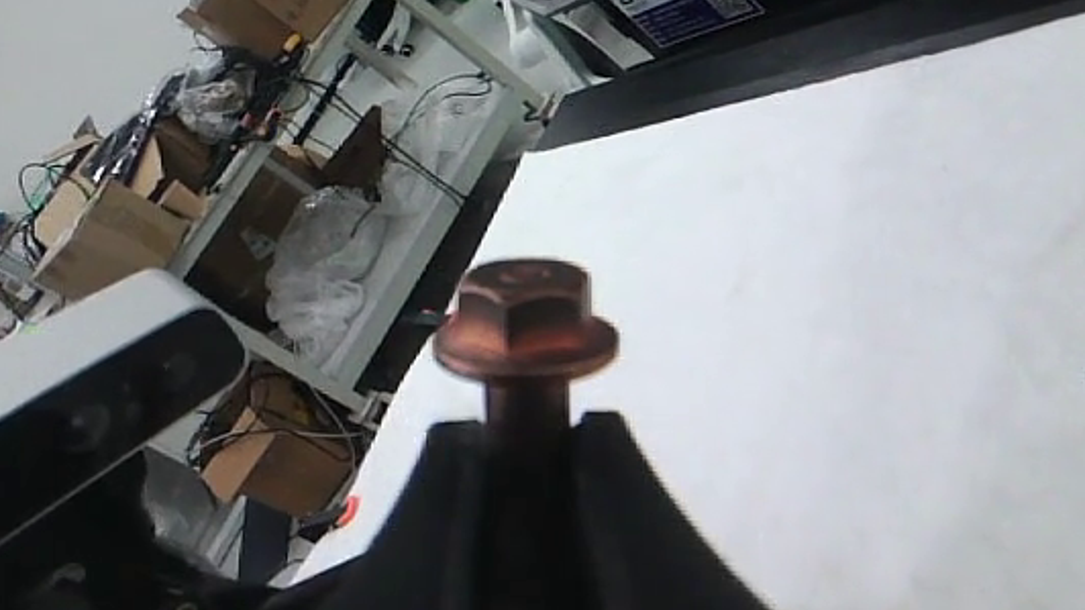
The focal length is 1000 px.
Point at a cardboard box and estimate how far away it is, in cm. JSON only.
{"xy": [272, 466], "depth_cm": 205.8}
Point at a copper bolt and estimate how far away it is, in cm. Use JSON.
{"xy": [521, 333], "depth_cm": 9.8}
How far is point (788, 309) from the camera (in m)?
0.477
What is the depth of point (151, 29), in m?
3.462
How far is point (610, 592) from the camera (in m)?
0.083
